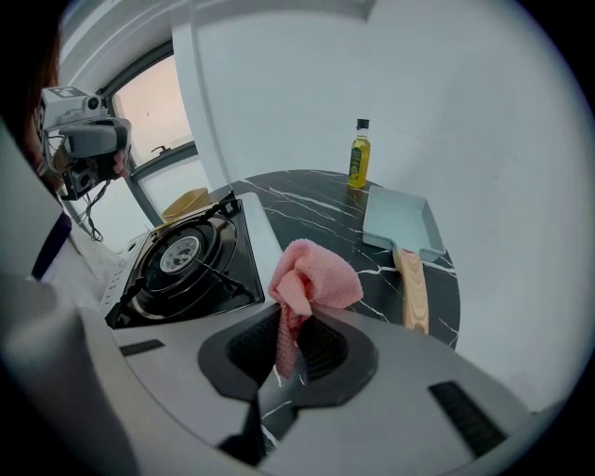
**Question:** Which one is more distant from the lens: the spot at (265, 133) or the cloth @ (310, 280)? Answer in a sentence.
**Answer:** I think the spot at (265, 133).

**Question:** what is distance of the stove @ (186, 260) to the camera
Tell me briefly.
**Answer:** 6.0 in from the camera.

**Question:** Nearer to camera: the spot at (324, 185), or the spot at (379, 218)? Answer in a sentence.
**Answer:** The spot at (379, 218) is closest.

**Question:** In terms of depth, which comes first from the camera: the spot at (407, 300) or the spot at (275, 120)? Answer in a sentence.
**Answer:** That would be the spot at (407, 300).

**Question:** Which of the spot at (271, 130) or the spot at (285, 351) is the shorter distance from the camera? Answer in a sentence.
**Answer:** Pretty sure it's the spot at (285, 351).

